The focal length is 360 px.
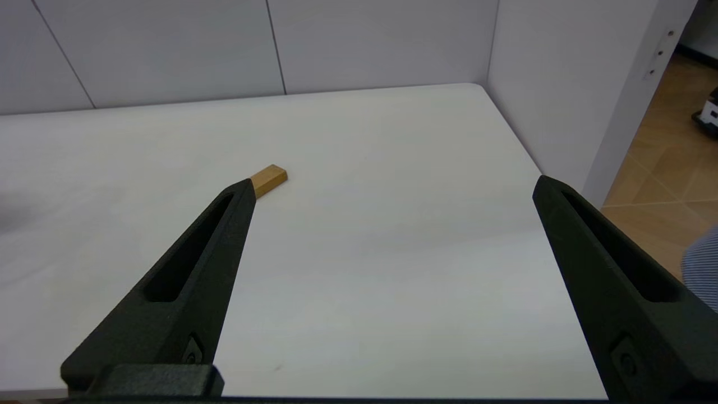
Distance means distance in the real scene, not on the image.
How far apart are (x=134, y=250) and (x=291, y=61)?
407 mm

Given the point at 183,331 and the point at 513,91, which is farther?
the point at 513,91

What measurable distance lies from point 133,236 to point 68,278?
71 mm

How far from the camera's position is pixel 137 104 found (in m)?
0.681

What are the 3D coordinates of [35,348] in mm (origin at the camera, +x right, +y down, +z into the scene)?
(-281, 125, 312)

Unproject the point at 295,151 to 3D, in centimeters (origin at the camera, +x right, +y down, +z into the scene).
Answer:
(-9.6, -7.8, 53.8)

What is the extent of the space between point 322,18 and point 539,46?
0.337 metres

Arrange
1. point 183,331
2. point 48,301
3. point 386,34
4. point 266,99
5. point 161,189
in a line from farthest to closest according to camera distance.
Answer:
point 266,99 > point 386,34 > point 161,189 > point 48,301 > point 183,331

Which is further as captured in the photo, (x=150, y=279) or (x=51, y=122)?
(x=51, y=122)

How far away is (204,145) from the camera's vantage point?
0.572 metres

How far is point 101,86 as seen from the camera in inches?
25.86

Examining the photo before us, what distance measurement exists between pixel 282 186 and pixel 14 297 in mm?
292

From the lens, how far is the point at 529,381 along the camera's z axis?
0.856 ft

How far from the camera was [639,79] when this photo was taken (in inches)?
12.03

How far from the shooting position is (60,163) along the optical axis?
56.2 cm

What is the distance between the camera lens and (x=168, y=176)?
0.511 meters

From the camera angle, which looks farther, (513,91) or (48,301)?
(513,91)

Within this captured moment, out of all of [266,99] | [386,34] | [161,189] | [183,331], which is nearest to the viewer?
[183,331]

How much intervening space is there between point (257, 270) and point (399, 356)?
16.3 cm

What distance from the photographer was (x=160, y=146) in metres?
0.579

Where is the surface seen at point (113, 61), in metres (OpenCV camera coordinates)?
(-0.431, -0.251, 0.628)

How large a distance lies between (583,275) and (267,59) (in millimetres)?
644

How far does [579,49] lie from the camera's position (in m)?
0.374
